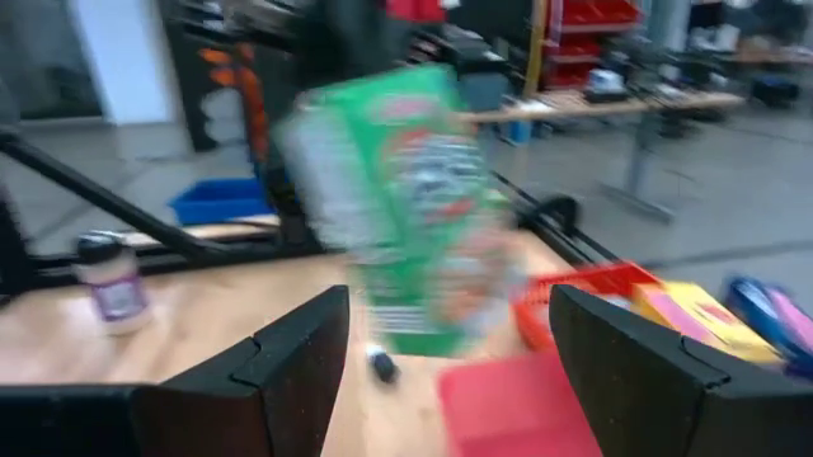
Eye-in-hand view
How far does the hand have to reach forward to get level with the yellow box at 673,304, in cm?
13.1
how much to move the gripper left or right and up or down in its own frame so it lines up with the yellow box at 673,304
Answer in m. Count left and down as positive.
(-0.158, 0.079)
